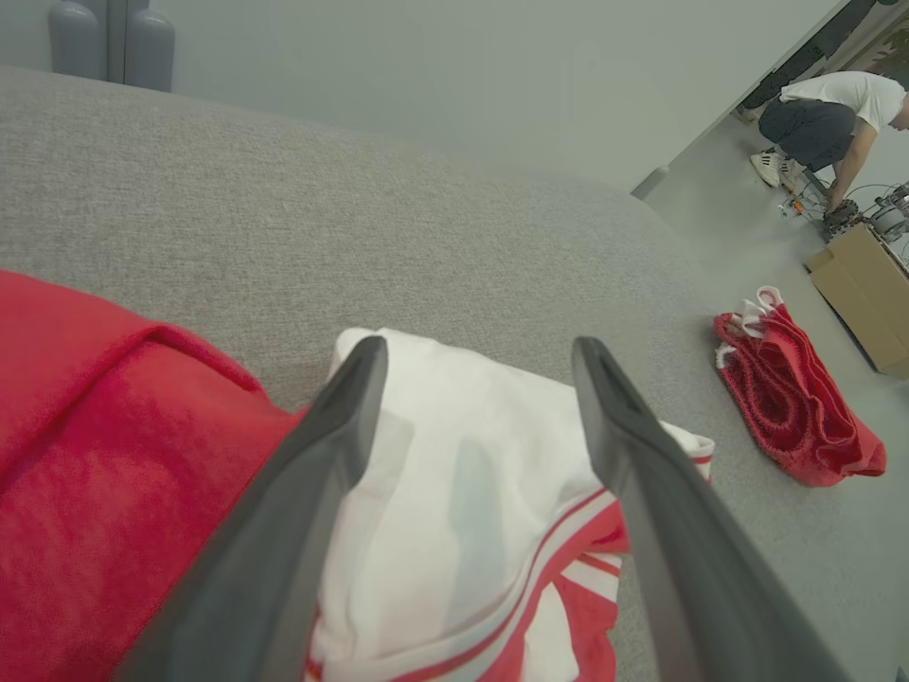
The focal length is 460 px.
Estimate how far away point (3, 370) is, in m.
0.089
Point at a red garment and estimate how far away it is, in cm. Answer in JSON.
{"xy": [809, 432], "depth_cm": 31.1}
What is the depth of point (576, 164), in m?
0.897
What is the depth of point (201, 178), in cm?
20.8
